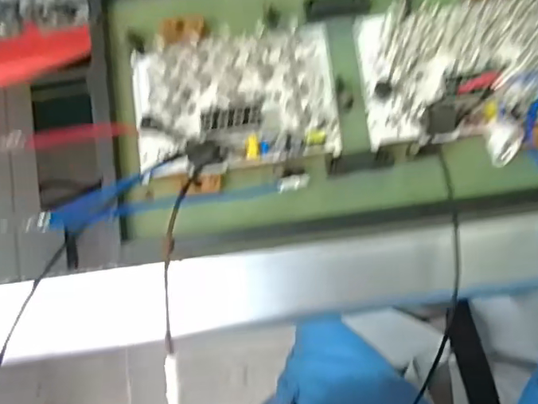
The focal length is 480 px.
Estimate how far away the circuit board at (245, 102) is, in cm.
33.1
